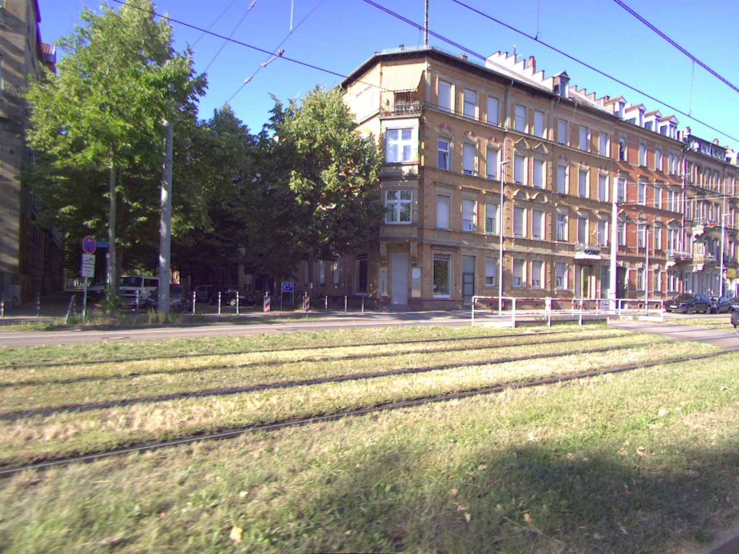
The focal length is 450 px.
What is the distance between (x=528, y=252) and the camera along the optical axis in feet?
114

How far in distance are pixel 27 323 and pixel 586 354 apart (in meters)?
16.7

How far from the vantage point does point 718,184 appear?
5210cm

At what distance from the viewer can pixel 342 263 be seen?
109 ft

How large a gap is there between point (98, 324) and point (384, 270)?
58.5ft

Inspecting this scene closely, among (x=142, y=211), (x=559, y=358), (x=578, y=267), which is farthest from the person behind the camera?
(x=578, y=267)

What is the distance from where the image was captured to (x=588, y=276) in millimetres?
39212

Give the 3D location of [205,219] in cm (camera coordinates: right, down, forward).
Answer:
(-830, -279, 2272)

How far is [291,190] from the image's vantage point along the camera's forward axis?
23.1m

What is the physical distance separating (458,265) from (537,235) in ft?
28.3

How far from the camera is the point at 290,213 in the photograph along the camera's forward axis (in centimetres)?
2384

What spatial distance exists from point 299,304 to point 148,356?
59.7 feet

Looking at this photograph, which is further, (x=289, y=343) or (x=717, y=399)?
(x=289, y=343)

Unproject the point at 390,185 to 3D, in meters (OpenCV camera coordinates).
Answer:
(1.26, -5.51, 28.66)

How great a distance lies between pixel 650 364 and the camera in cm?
799

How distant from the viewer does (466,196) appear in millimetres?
31436

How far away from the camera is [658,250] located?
45.2 metres

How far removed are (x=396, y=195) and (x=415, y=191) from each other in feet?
4.82

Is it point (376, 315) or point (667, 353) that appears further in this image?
point (376, 315)

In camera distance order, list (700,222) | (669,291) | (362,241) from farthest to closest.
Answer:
1. (700,222)
2. (669,291)
3. (362,241)

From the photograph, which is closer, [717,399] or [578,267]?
[717,399]

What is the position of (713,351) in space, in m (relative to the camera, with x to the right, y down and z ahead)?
(7.36, 1.53, 10.03)

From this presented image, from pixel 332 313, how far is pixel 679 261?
4030 cm
